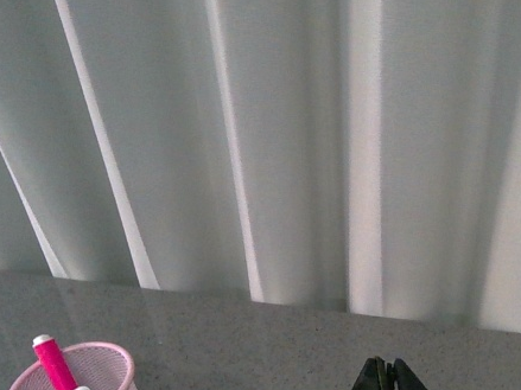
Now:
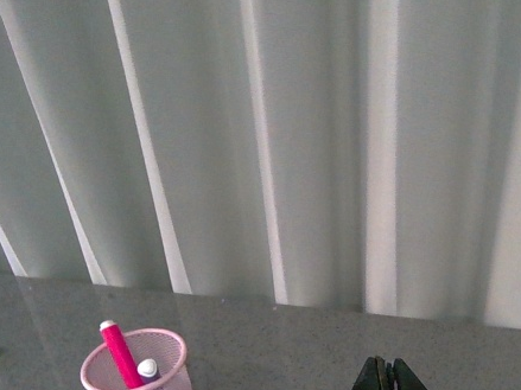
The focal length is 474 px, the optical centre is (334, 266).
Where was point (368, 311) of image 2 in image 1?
[351, 310]
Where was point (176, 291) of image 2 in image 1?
[142, 285]
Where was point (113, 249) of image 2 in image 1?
[72, 240]
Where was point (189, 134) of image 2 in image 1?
[147, 113]
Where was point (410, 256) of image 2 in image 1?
[397, 253]
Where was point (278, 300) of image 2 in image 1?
[253, 297]
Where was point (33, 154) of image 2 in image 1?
out of view
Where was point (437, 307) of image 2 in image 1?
[427, 307]
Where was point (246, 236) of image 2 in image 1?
[217, 226]
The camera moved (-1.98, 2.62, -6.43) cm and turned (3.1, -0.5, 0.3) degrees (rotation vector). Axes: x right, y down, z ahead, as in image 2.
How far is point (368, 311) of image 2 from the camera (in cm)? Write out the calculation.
Same point in image 1: (351, 310)
Lens distortion: small
With the camera's turn undone = (351, 310) rotated by (-3.1, 0.5, -0.3) degrees = (356, 336)
Parallax in y = 336 - 311 = 25 px
Pixels from centre = 336 - 266 = 70 px
Depth = (focal length · move down - pixels from centre · move ahead) / parallax = (474 · 2.62 - 70 · (-6.43)) / 25 = (1241.88 - (-450.1)) / 25 = 1691.98 / 25 = 67.7 cm
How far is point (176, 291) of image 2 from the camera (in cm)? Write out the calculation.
Same point in image 1: (142, 285)
Lens distortion: small
With the camera's turn undone = (142, 285) rotated by (-3.1, 0.5, -0.3) degrees = (146, 312)
Parallax in x = 146 - 176 = -30 px
Pixels from centre = 146 - 334 = -188 px
Depth = (focal length · move right - pixels from centre · move ahead) / parallax = (474 · (-1.98) - (-188) · (-6.43)) / (-30) = (-938.52 - 1208.84) / (-30) = -2147.36 / (-30) = 71.6 cm
